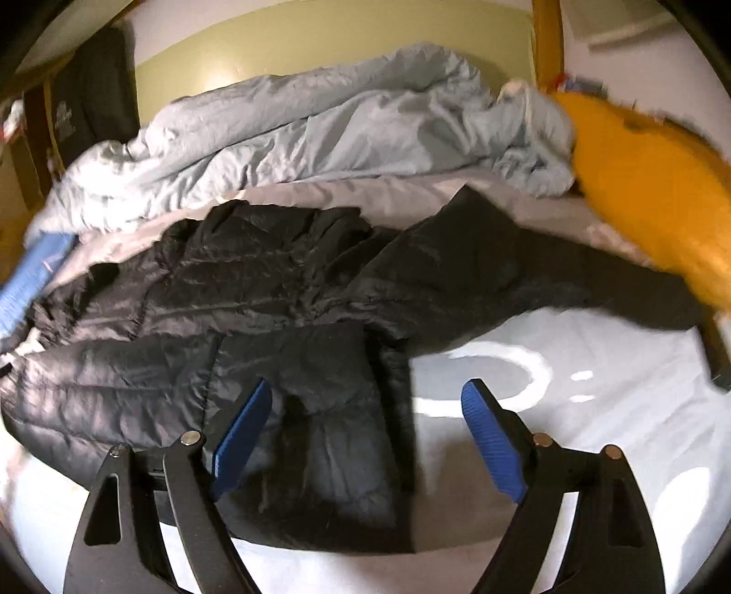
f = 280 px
Q: Where in the image can you see a bed? If something is missing from the image, reply 'null'.
A: (571, 411)
Q: Please estimate how far the surface at (348, 187) lies from the surface at (291, 78). Don't use digits.
A: thirty-two centimetres
